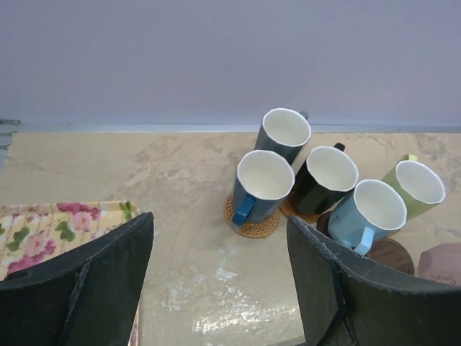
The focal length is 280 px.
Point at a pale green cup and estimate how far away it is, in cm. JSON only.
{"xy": [415, 182], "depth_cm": 47.0}
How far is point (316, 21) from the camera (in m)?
0.453
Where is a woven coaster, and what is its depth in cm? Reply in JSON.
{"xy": [261, 230], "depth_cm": 47.2}
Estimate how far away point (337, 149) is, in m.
0.448
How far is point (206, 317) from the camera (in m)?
0.391
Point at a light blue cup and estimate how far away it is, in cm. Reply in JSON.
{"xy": [372, 212], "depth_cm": 42.5}
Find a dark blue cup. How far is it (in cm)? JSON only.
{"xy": [264, 179], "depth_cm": 40.1}
